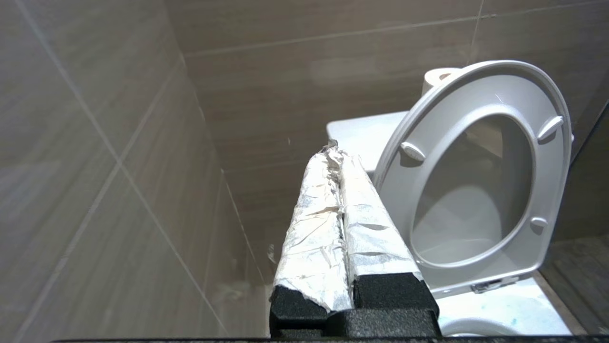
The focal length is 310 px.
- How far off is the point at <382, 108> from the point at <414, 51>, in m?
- 0.146 m
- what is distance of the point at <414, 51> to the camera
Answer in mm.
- 682 mm
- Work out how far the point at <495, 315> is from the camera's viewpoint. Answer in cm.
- 63.5 cm
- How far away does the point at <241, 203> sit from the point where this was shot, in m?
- 0.882 m
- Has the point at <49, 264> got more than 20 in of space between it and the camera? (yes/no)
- no
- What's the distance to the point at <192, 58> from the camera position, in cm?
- 62.2 cm
